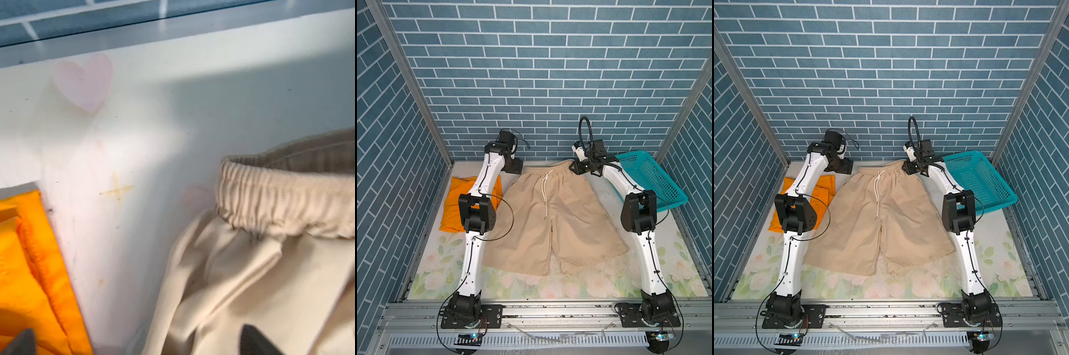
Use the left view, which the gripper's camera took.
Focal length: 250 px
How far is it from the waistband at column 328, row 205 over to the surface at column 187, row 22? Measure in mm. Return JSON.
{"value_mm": 184}
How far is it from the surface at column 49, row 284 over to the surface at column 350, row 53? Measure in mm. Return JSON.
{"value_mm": 323}
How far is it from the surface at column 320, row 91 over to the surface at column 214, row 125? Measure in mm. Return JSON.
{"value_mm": 98}
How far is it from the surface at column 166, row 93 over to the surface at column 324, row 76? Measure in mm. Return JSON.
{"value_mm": 140}
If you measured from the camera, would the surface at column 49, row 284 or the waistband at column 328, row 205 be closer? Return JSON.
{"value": "waistband at column 328, row 205"}
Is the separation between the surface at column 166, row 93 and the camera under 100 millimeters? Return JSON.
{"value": false}
